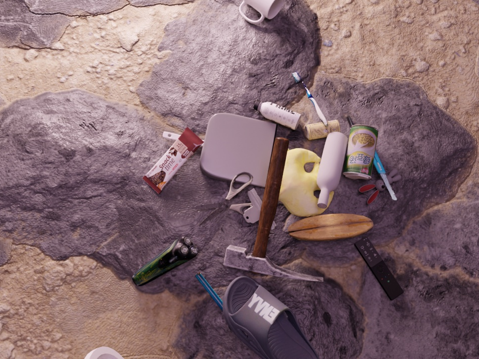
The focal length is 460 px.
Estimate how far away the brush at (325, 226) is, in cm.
104.2
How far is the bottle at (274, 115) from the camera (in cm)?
111.2
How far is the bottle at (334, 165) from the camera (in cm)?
104.9
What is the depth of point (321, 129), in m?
1.094
